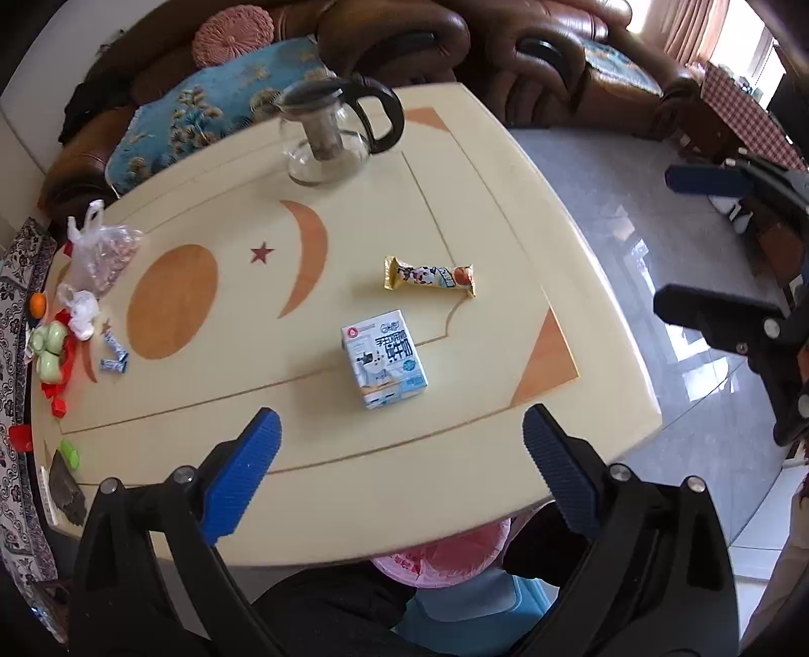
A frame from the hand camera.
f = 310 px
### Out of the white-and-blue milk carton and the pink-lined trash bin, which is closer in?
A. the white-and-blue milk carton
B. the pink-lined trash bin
A. the white-and-blue milk carton

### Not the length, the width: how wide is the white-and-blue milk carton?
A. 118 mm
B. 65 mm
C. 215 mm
B. 65 mm

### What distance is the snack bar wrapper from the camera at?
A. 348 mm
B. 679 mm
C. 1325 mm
A. 348 mm

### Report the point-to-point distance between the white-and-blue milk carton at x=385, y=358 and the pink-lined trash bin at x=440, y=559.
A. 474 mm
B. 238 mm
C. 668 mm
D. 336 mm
A. 474 mm

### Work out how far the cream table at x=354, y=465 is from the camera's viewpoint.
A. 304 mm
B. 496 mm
A. 304 mm

